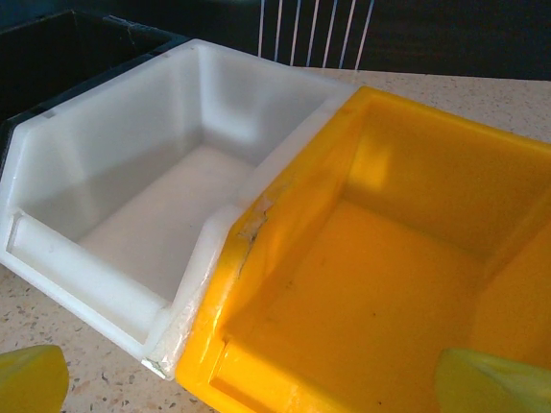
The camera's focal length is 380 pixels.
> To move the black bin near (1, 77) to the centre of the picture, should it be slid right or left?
Right.
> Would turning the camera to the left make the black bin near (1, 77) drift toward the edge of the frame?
No.
